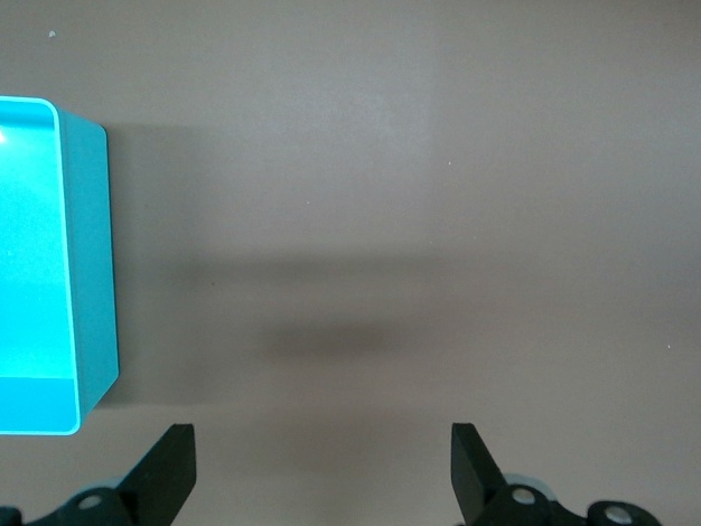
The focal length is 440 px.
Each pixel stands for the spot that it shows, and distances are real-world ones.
The segment joining the spot at column 367, row 407 and the spot at column 478, row 296 has a length of 19.7 centimeters.
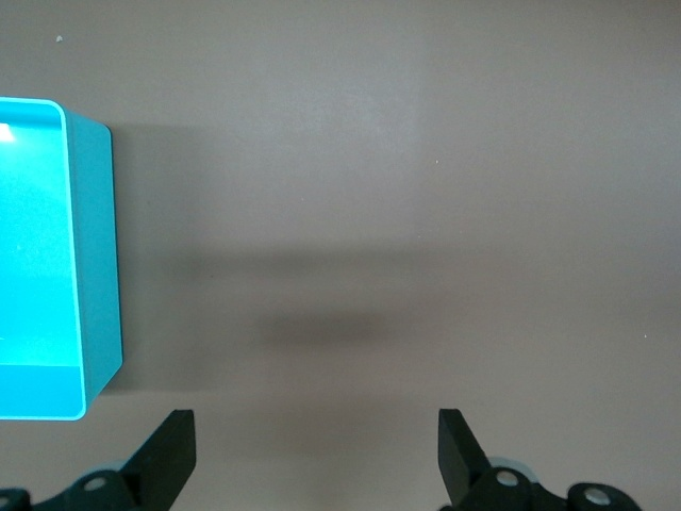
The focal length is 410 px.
The segment joining the spot at column 601, row 148 and the spot at column 334, row 292 has a length of 36.8 centimeters.
